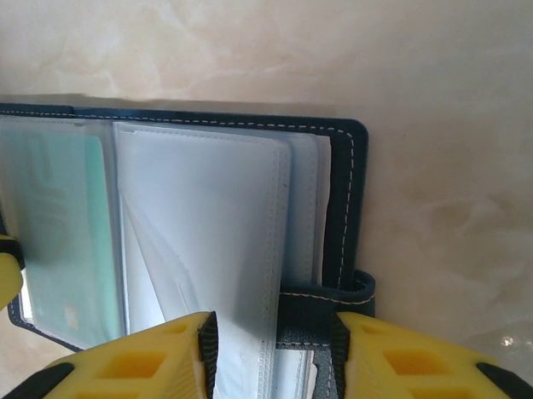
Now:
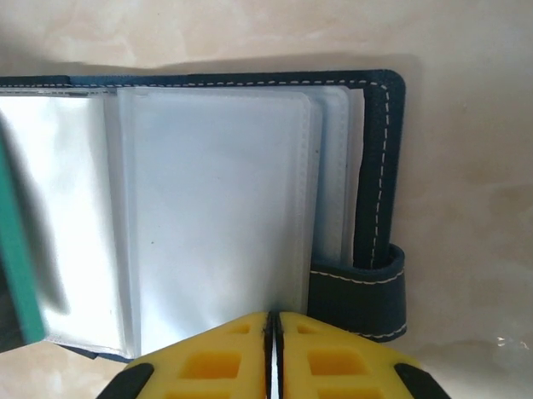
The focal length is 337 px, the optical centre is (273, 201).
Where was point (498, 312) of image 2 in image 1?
[442, 318]
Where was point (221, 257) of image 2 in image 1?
[195, 270]
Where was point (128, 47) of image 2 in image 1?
[111, 80]
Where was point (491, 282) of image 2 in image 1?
[435, 291]
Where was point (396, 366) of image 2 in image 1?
on the gripper
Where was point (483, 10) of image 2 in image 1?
[414, 48]
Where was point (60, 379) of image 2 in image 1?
hidden
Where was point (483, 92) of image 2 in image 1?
[418, 120]
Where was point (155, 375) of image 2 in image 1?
on the gripper
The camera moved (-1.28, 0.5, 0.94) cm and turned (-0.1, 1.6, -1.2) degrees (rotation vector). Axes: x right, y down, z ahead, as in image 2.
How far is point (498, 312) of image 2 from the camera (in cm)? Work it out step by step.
Same point in image 1: (442, 318)
Lens distortion: small
Corrected for the turn = (442, 318) rotated by (0.1, -1.6, 1.2) degrees = (428, 319)
Shift in x = 428 - 498 = -70 px
Pixels from centre = 428 - 273 = 155 px
Depth = (focal length × move right - pixels from centre × move ahead) / shift = (337 × (-1.28) - 155 × 0.94) / (-70) = (-431.36 - 145.7) / (-70) = -577.06 / (-70) = 8.2 cm
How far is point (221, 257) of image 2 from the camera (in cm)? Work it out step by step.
Same point in image 1: (195, 270)
Lens distortion: small
Corrected for the turn = (195, 270) rotated by (0.1, -1.6, 1.2) degrees = (184, 268)
Shift in x = 184 - 221 = -37 px
Pixels from centre = 184 - 273 = -89 px
Depth = (focal length × move right - pixels from centre × move ahead) / shift = (337 × (-1.28) - (-89) × 0.94) / (-37) = (-431.36 - (-83.66)) / (-37) = -347.7 / (-37) = 9.4 cm
